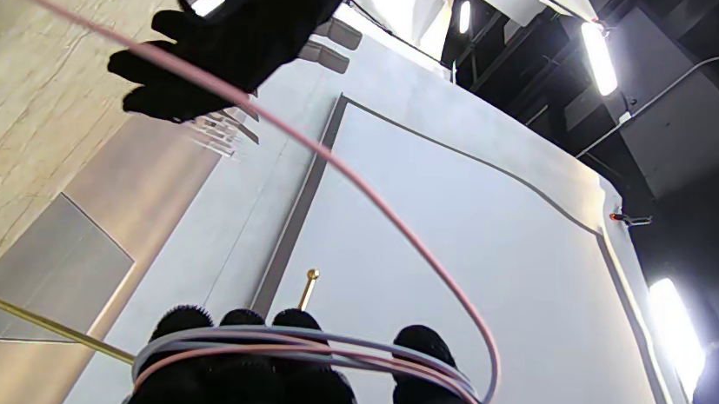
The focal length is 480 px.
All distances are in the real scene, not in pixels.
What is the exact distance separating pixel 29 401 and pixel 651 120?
3.83 meters

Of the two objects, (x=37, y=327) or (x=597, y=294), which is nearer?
(x=37, y=327)

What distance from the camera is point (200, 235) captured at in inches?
27.33

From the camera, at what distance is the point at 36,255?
534 mm

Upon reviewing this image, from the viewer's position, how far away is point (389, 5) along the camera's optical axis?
393.3 centimetres

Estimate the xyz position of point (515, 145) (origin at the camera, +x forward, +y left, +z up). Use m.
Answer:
(1.432, -0.456, 0.168)

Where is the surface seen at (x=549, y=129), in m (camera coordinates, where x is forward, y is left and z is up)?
(4.290, -1.662, 0.638)

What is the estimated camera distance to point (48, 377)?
0.49 meters

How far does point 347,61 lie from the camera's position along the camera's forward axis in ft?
4.14

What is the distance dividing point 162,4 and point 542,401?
0.88 meters

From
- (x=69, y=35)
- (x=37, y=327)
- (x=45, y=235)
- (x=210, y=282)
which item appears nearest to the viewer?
(x=69, y=35)

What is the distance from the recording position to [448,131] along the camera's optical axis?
51.28 inches

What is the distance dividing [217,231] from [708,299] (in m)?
2.78

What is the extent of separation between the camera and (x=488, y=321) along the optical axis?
3.045ft

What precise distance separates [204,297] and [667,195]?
318.7cm

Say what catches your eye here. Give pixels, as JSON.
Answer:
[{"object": "earphone cable", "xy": [313, 348]}]

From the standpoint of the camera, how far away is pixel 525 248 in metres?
1.14

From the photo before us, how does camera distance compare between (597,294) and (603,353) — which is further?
(597,294)
